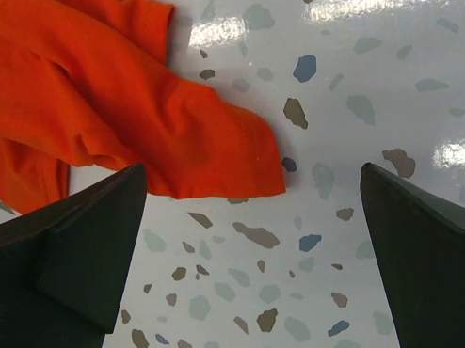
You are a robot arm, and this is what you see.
<question>from the fingertips, is the orange cloth located at (x=58, y=77) under 7 cm away</question>
<answer>no</answer>
